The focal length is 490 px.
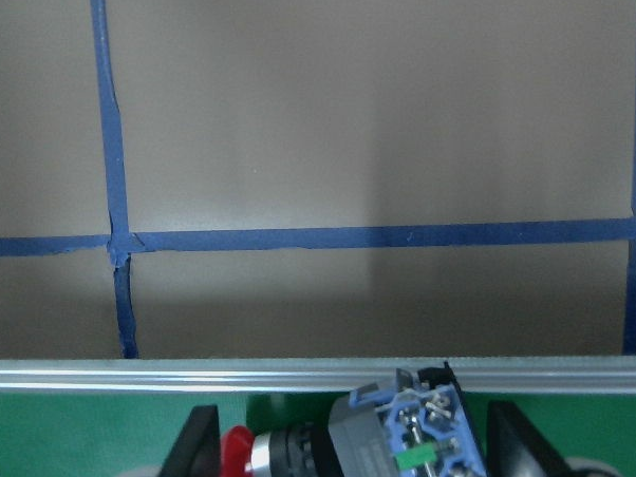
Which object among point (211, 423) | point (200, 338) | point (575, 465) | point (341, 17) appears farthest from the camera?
point (200, 338)

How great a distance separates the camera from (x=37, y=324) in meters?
0.263

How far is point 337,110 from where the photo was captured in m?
0.228

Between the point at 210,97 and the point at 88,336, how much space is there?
5.56 inches

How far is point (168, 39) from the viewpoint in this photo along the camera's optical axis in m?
0.234

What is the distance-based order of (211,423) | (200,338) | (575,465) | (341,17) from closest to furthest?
(211,423) < (575,465) < (341,17) < (200,338)

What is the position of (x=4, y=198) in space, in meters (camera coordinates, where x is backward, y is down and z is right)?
(-0.256, -0.021, -0.164)

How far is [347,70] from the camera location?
22.5 centimetres

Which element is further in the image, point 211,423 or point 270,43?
point 270,43

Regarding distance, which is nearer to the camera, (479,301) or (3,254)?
(479,301)

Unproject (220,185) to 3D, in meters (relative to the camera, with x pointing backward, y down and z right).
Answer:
(-0.240, -0.026, -0.048)

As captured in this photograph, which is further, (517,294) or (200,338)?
(200,338)

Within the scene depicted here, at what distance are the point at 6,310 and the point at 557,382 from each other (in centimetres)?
26.8

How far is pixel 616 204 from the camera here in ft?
0.712

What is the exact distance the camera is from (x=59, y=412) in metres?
0.188

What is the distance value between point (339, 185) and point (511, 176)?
78mm

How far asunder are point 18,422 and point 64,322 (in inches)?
3.04

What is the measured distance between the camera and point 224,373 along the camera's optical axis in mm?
181

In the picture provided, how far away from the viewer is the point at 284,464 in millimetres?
164

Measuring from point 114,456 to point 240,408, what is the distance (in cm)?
5.6

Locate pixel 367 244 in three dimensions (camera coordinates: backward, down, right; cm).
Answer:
(-23.4, 0.3, 2.3)

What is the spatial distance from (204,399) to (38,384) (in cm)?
6.6

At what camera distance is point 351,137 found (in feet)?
0.750
